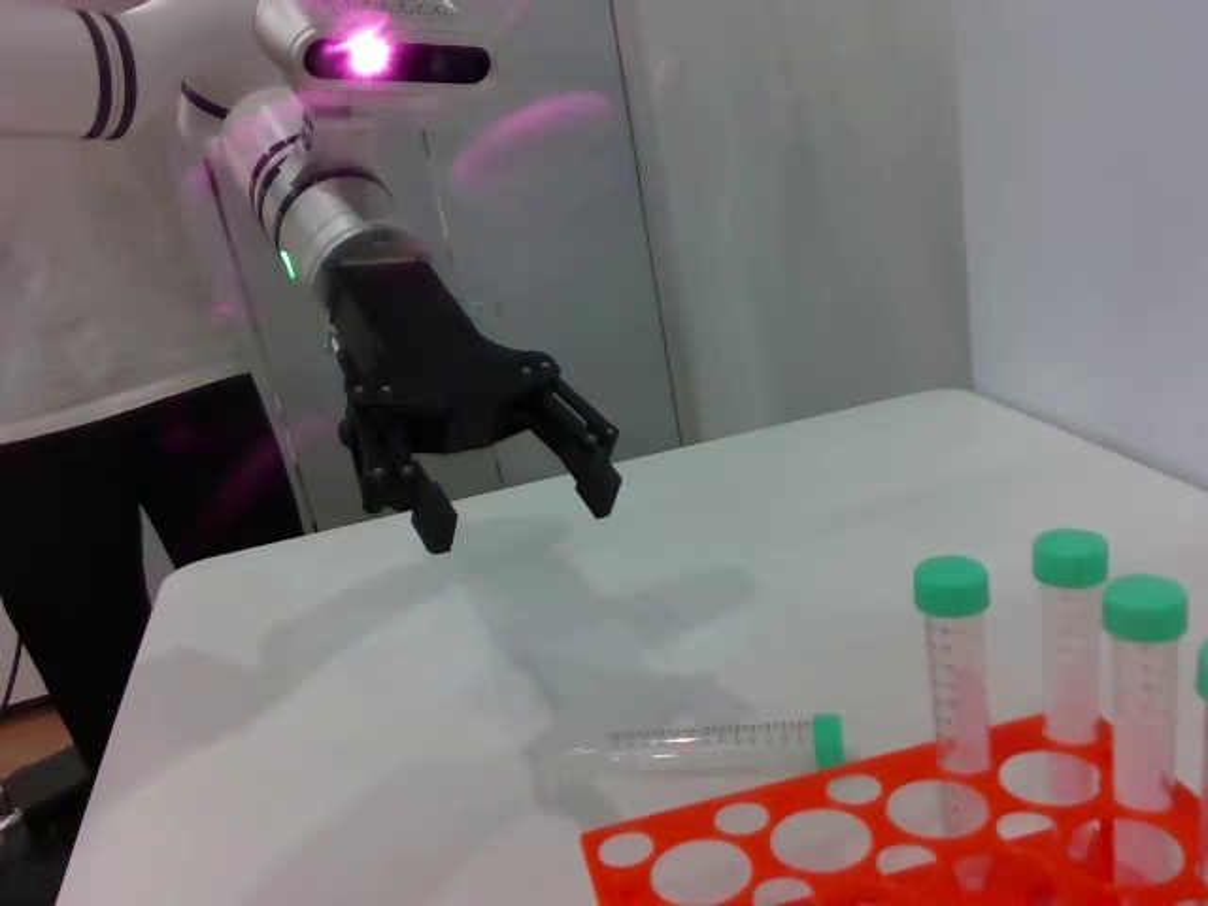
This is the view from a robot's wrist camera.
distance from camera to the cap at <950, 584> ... 13 in
